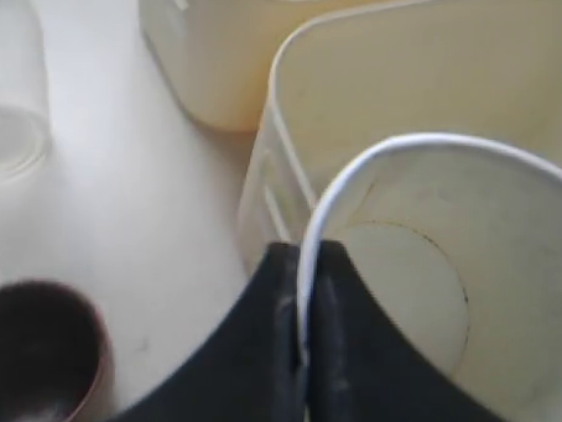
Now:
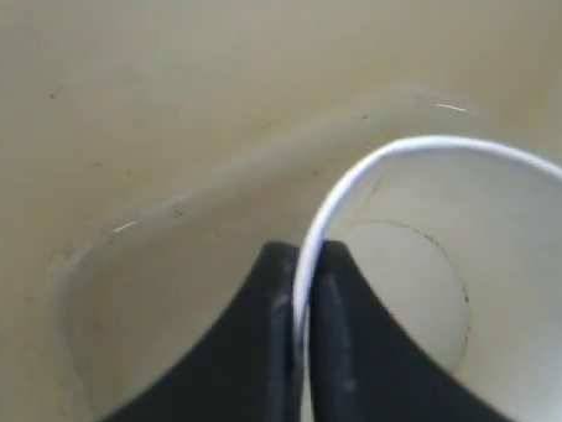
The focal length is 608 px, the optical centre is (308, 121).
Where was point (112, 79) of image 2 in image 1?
[325, 93]
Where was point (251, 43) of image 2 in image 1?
[387, 86]
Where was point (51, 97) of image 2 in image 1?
[302, 97]
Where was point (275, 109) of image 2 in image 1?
[381, 130]
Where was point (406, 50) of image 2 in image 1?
[459, 105]
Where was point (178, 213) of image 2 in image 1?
[318, 184]
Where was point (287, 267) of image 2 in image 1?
on the gripper
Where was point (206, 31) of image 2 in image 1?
[372, 76]
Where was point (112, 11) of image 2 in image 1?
[343, 59]
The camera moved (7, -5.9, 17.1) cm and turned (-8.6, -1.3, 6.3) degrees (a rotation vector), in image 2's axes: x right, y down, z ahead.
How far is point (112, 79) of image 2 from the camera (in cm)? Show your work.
In image 1: (325, 93)
Lens distortion: small
With the camera's turn undone = (325, 93) rotated by (8.6, 1.3, -6.3) degrees = (331, -2)
Disparity in x = 331 - 112 = 219 px
Pixels from centre = 331 - 308 = 23 px
Depth = (focal length · move right - pixels from centre · move ahead) / disparity = (608 · 7 - 23 · 17.1) / 219 = (4256 - 393.3) / 219 = 3862.7 / 219 = 17.6 cm
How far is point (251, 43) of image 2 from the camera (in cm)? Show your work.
In image 1: (387, 86)
Lens distortion: small
With the camera's turn undone = (387, 86) rotated by (8.6, 1.3, -6.3) degrees = (393, -17)
Disparity in x = 393 - 251 = 142 px
Pixels from centre = 393 - 308 = 85 px
Depth = (focal length · move right - pixels from centre · move ahead) / disparity = (608 · 7 - 85 · 17.1) / 142 = (4256 - 1453.5) / 142 = 2802.5 / 142 = 19.7 cm
